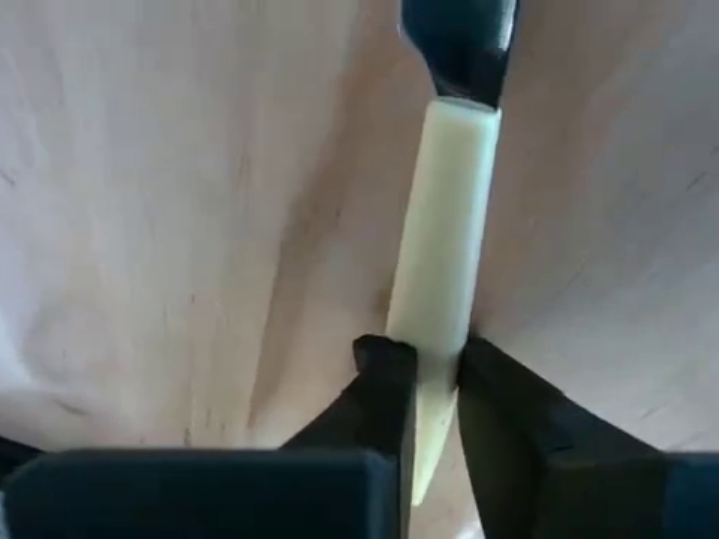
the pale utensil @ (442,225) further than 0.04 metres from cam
Yes
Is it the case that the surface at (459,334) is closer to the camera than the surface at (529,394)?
No
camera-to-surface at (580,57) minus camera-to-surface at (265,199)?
-0.029 metres
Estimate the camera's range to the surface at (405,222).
0.086 metres
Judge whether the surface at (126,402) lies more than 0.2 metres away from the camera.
No
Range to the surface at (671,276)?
0.081 metres
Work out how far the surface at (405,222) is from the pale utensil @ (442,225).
0.007 metres
